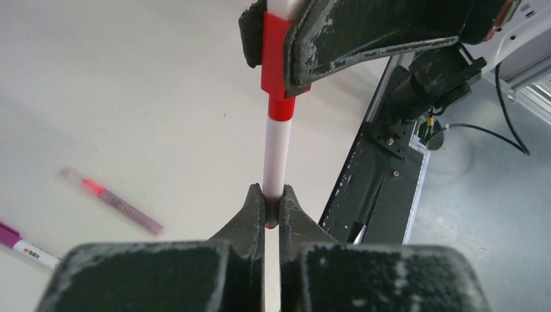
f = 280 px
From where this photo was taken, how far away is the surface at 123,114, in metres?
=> ~0.344 metres.
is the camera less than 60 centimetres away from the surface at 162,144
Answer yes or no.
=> Yes.
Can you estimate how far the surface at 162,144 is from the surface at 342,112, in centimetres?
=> ~28.3 centimetres.
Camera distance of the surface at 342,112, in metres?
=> ~0.463 metres.
